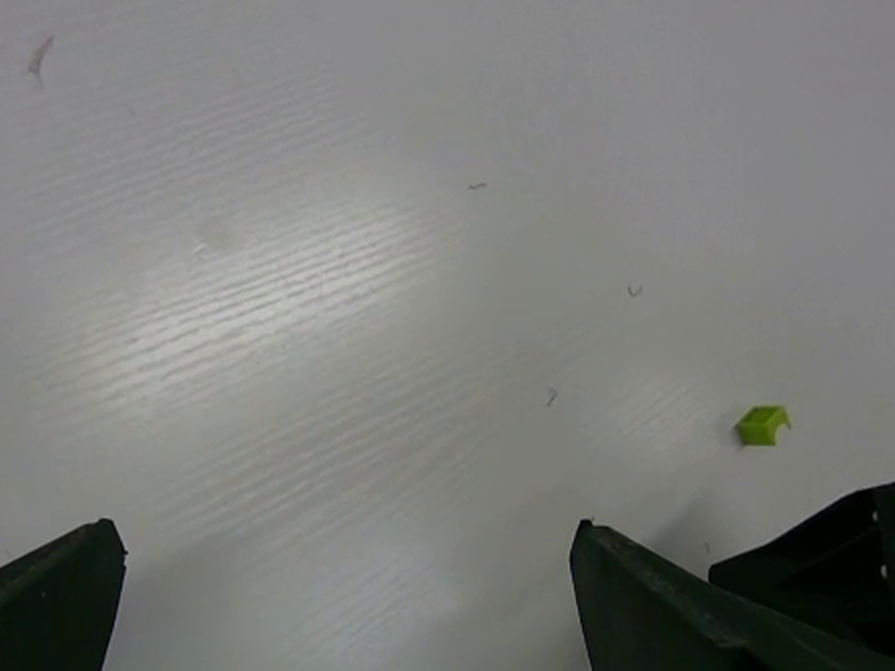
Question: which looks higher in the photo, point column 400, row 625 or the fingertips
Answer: the fingertips

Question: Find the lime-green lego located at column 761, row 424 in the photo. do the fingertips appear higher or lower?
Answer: lower

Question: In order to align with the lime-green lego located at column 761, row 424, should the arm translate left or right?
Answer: right

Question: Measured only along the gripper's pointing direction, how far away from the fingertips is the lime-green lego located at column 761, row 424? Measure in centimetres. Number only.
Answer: 16.0

